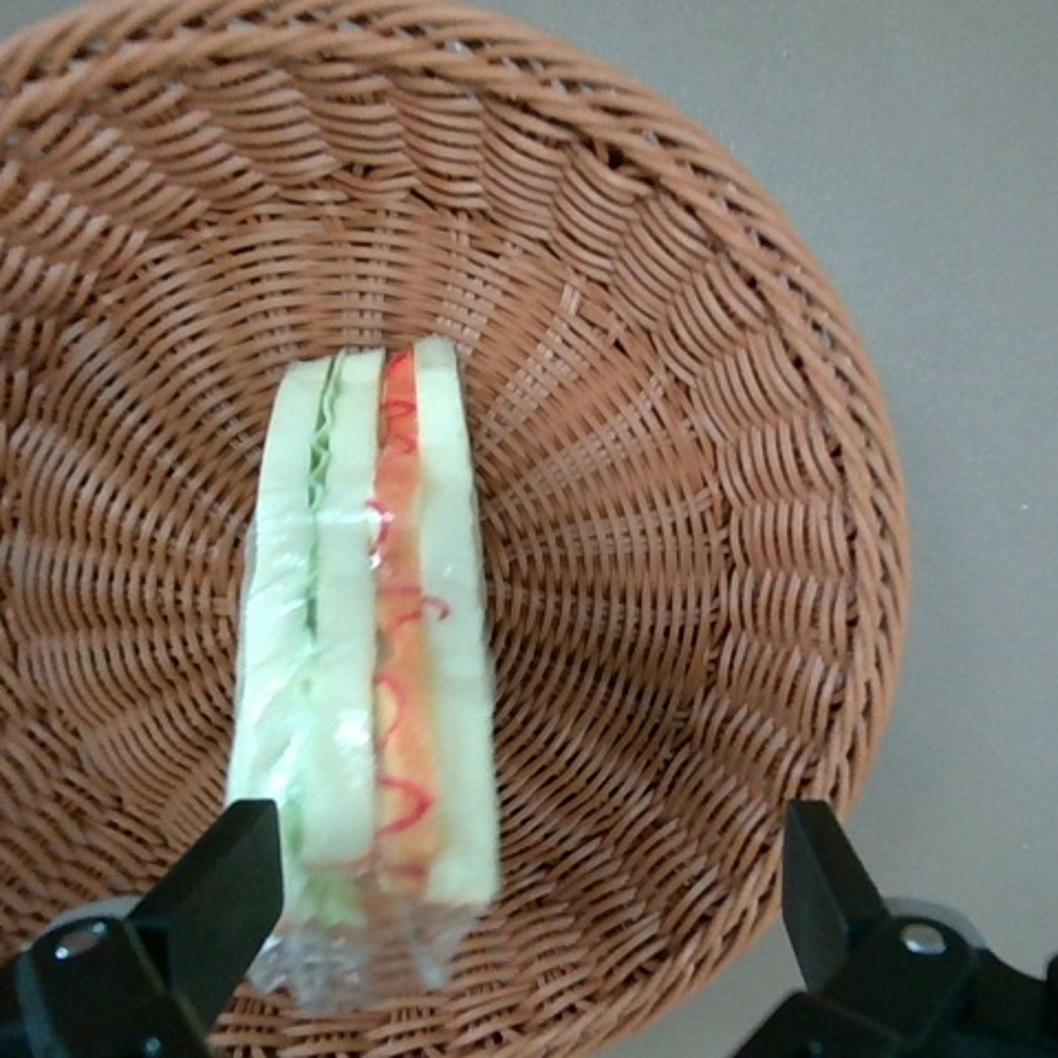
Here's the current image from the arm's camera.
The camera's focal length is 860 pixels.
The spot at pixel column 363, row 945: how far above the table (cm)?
10
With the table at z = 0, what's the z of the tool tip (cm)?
11
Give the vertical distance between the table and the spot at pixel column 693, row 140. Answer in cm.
5
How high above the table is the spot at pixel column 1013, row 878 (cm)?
0
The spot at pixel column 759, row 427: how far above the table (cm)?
3
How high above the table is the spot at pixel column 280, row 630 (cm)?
8
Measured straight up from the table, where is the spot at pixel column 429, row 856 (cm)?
10
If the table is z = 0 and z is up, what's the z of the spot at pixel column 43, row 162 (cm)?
4
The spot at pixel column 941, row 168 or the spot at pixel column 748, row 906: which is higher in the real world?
spot at pixel column 748, row 906
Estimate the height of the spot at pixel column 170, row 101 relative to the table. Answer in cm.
4
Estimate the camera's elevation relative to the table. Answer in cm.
26
